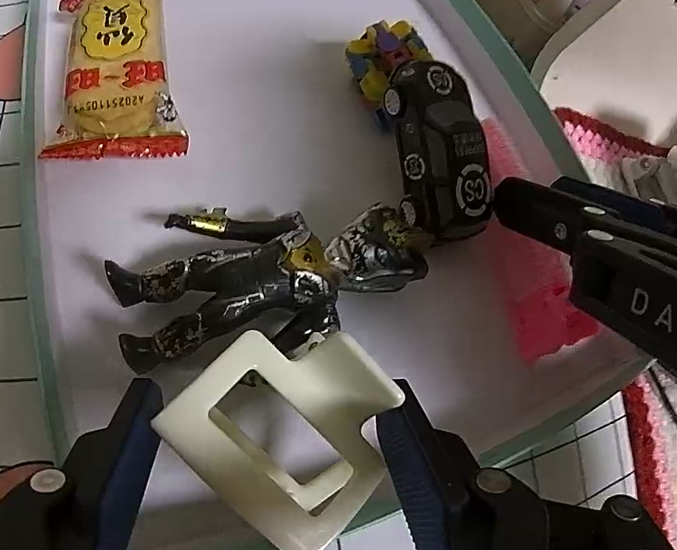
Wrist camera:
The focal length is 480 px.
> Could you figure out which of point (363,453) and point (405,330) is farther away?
point (405,330)
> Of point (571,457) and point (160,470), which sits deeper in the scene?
point (571,457)
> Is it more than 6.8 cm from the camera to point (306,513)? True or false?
true
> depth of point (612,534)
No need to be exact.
6 cm
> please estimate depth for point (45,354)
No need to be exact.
12 cm
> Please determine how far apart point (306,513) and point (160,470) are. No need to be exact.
6 cm
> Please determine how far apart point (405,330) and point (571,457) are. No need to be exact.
10 cm
